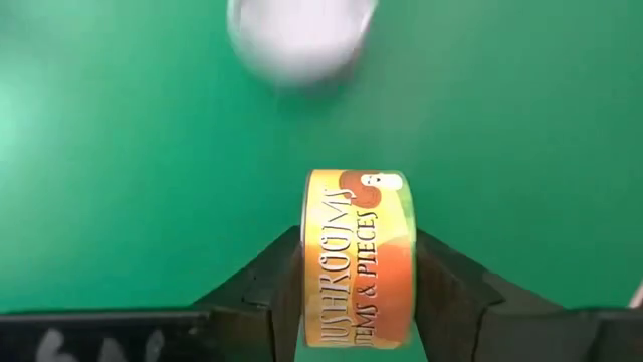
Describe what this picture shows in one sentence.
A dark gripper has a can labelled as mushroom stems and pieces between its fingers, above a green surface with a blurry white object near the top.
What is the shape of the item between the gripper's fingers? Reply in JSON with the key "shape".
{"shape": "cylinder"}
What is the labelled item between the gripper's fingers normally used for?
It is normally used to store and preserve food.
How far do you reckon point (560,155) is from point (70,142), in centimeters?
roughly 25.9 cm
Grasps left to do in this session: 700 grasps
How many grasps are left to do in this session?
There are 700 grasps left to do in this session.
